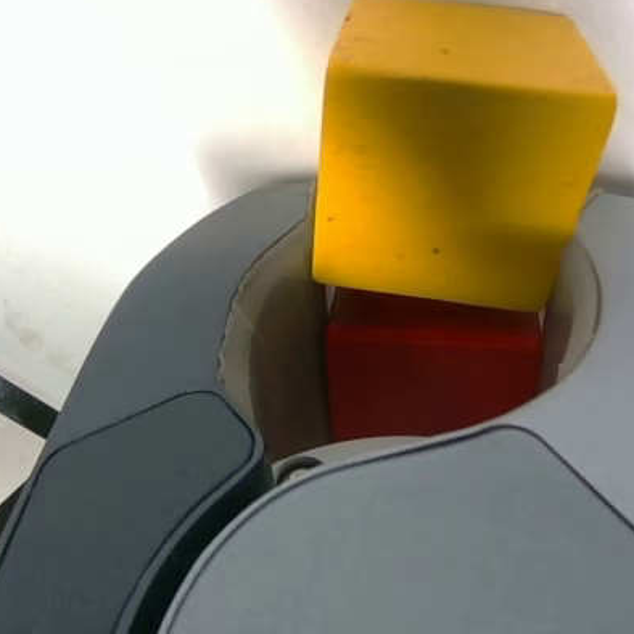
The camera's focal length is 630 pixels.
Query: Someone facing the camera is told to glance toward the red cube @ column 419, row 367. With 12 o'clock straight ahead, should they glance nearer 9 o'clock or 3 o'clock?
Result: 9 o'clock
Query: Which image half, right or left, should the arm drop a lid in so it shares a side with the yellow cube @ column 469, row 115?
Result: Right
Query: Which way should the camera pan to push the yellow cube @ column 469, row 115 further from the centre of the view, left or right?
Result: Left
